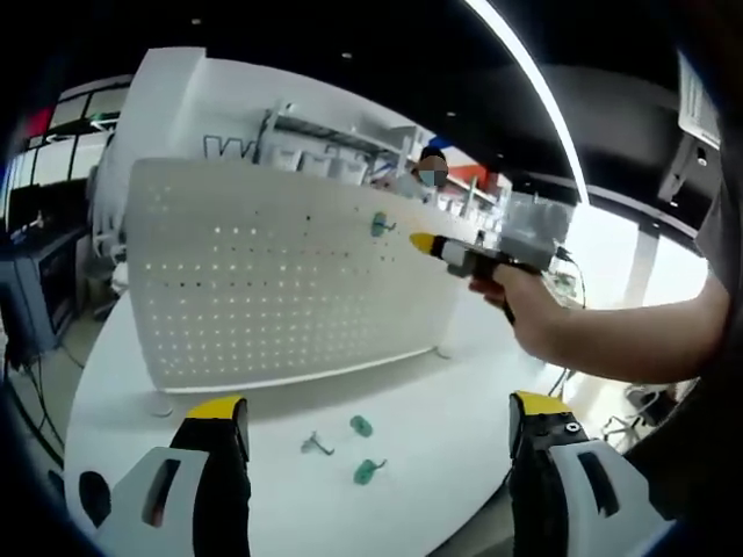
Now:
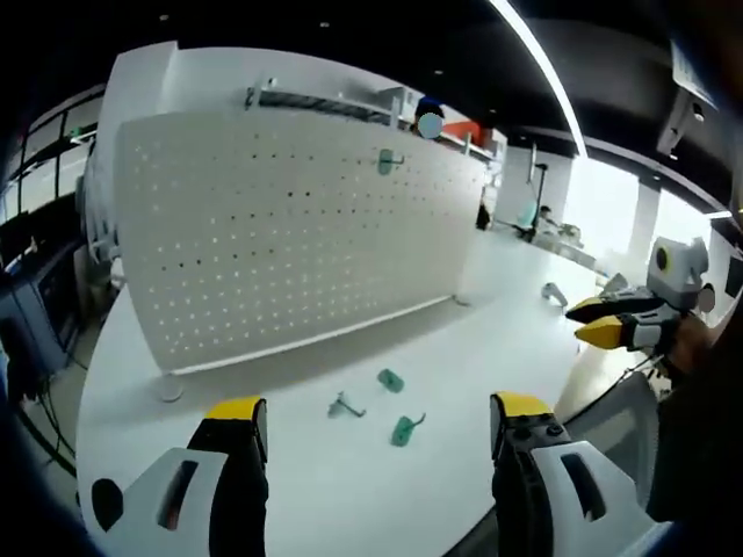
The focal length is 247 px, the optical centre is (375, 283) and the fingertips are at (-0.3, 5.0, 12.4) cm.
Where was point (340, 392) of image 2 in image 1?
[313, 431]
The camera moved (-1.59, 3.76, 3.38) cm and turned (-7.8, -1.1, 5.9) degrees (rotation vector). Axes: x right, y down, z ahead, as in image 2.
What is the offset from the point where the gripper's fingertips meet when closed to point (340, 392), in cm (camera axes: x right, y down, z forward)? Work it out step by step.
In image 1: (313, 431)
Lens distortion: too large to triangulate
Depth by eye ~ 32.4 cm
Right of the camera ~ -5.0 cm
Down from the camera ~ 15.5 cm
Offset = (right, down, depth) - fingertips = (-5.0, 15.5, 32.4) - (-0.3, 5.0, 12.4) = (-4.7, 10.5, 20.0) cm
If I closed now, would that point be between the fingertips? no
